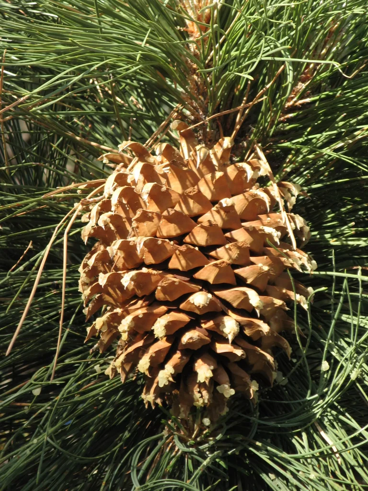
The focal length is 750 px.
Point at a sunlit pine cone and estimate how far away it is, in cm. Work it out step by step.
Location: (192, 273)
Edge pixels: (178, 121), (209, 418)
Size in the image = √((209 − 178)² + (418 − 121)²) = 299 px
Real size ≈ 23.0 cm
Distance = focal length × real size ÷ size in the image = 750 × 23.0 ÷ 299 = 57.7 cm
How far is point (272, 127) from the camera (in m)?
0.67
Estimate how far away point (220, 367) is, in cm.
57.8
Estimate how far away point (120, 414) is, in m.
0.65
